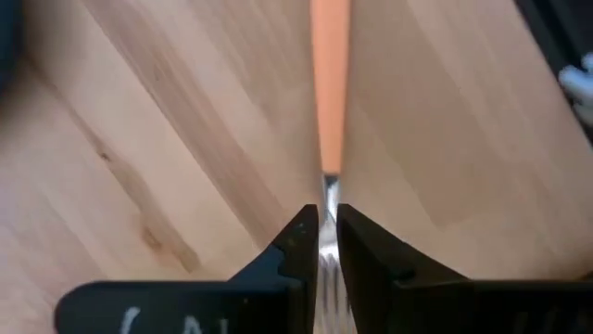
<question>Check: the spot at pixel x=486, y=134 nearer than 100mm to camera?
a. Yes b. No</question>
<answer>b. No</answer>
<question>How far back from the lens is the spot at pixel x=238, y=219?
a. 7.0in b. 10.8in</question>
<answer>a. 7.0in</answer>
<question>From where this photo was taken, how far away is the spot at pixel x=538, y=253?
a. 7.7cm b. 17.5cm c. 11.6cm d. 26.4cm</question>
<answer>b. 17.5cm</answer>
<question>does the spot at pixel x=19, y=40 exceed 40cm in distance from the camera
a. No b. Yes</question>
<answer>a. No</answer>
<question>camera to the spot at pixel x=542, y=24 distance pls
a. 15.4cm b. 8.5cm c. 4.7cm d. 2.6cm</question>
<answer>a. 15.4cm</answer>
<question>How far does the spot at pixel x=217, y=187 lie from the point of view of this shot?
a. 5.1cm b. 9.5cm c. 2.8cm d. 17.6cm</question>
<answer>d. 17.6cm</answer>
